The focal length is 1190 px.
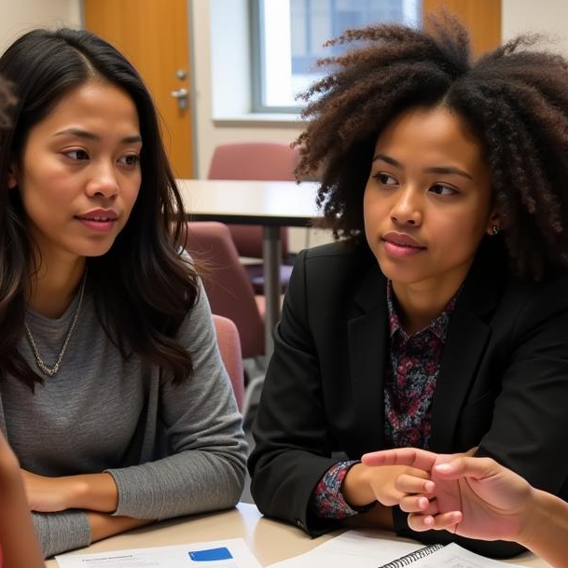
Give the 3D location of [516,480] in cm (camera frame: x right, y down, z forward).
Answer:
(28, 23, 140)

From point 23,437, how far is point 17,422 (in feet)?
0.09

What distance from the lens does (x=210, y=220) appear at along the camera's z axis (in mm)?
4280

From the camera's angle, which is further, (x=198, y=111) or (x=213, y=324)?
(x=198, y=111)

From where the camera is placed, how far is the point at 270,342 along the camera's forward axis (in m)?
4.46

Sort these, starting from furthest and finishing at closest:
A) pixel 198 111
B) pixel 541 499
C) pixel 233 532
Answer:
pixel 198 111, pixel 233 532, pixel 541 499

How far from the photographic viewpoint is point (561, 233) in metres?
1.90

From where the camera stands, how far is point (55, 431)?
1.87 meters

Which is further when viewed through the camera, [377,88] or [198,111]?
[198,111]

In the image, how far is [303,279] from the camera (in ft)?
6.74

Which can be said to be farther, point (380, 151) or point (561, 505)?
point (380, 151)

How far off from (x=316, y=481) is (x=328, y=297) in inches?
14.3

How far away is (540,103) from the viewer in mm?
1872

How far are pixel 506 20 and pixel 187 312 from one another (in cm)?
489

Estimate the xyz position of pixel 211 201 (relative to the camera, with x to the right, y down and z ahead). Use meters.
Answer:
(-0.28, -0.31, 4.58)

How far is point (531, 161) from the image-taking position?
1.84 metres

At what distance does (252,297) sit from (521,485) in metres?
2.94

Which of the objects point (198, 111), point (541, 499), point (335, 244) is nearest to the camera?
point (541, 499)

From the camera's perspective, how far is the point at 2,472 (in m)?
0.91

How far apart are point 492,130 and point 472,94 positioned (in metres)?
0.07

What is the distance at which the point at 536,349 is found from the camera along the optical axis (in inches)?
72.1

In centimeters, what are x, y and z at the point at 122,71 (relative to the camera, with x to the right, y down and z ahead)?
(-26, -34, 192)

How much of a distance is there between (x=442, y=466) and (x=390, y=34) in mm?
912
